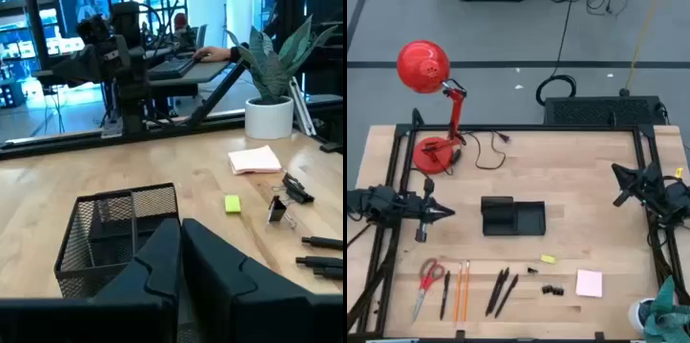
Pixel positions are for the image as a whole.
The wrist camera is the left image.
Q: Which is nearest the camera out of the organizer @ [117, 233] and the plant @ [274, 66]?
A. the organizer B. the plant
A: A.
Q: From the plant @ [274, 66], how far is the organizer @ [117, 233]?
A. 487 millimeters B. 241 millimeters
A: A.
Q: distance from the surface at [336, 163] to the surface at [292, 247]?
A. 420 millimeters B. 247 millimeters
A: B.
